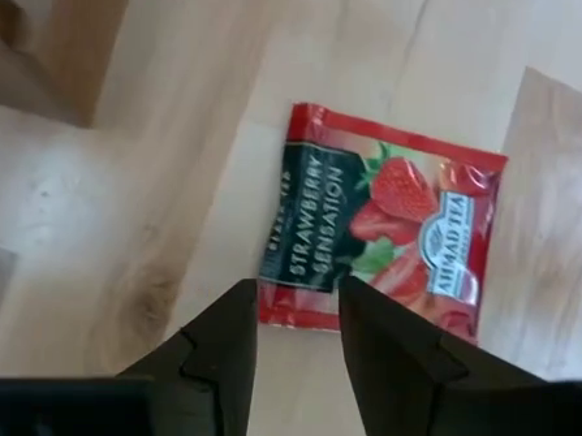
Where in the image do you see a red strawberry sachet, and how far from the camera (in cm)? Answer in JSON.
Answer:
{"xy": [389, 221], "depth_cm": 13.2}

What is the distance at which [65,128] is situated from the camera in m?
0.112

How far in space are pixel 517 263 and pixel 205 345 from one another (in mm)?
122

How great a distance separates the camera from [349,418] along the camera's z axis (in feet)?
0.424

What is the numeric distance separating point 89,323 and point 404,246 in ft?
0.311

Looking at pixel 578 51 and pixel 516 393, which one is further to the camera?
pixel 578 51

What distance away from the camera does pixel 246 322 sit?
8.2 cm

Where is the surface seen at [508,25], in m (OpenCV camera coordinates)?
(0.076, -0.067, 0.153)

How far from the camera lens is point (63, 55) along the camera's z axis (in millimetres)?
83

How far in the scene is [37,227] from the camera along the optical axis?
10.9 cm

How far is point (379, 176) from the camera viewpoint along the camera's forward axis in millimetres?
133

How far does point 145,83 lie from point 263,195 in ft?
0.153

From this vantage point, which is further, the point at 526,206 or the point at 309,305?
the point at 526,206

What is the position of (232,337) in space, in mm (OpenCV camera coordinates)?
(-10, 21, 71)

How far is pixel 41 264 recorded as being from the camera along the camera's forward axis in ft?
0.356

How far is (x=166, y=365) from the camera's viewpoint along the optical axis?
0.203ft

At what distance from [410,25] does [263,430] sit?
0.136 m
